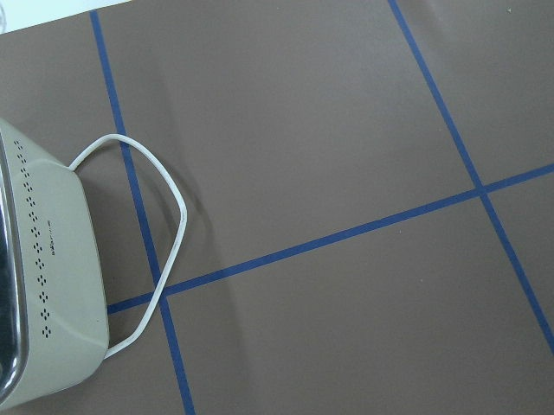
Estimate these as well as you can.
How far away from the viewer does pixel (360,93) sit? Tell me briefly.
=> The depth is 53.8 centimeters.
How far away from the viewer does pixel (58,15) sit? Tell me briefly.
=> The depth is 57.2 centimeters.
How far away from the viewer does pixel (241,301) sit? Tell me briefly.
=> The depth is 46.4 centimeters.
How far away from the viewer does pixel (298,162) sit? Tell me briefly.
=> The depth is 51.0 centimeters.
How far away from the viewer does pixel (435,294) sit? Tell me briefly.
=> The depth is 47.3 centimeters.
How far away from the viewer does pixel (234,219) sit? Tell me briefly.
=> The depth is 48.9 centimeters.
